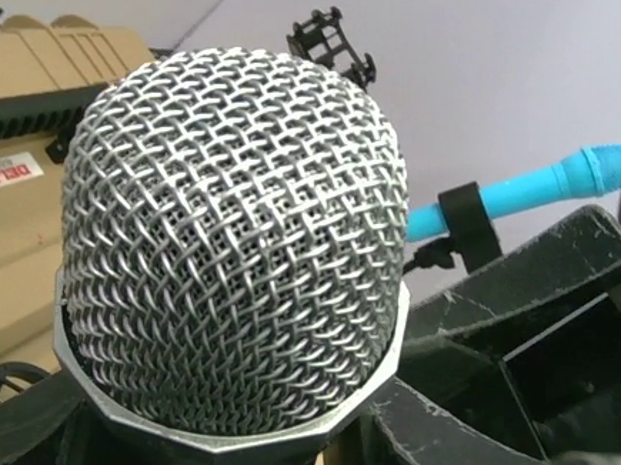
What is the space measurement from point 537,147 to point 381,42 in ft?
0.83

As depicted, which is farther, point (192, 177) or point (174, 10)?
point (174, 10)

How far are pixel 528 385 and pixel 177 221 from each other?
0.466 ft

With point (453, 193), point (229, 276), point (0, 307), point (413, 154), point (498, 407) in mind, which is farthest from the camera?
point (413, 154)

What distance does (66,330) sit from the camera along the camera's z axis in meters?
0.09

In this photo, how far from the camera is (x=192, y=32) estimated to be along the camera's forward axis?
100.3 cm

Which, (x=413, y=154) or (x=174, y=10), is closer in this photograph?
(x=413, y=154)

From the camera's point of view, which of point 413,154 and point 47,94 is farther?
point 413,154

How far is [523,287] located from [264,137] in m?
0.11

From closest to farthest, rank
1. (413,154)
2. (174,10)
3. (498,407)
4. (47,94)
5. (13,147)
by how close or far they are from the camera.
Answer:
(498,407) → (47,94) → (13,147) → (413,154) → (174,10)

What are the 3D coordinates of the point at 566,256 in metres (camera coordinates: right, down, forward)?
(0.068, 0.006, 0.167)

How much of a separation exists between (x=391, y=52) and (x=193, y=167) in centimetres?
81.3

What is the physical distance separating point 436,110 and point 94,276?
78.4 cm

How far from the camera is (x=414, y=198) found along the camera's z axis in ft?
2.78

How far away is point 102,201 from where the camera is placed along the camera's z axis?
7.8 cm

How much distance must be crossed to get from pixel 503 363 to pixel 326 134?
12.0cm

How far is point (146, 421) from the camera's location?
8.2 centimetres

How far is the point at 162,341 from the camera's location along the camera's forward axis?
0.08m

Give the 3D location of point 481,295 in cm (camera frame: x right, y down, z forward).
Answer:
(4.6, 1.7, 16.8)

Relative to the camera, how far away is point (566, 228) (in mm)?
171

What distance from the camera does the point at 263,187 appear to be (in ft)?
0.25

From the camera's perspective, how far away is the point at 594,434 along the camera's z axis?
161 mm

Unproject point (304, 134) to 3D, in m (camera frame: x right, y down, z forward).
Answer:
(-0.001, -0.013, 0.082)
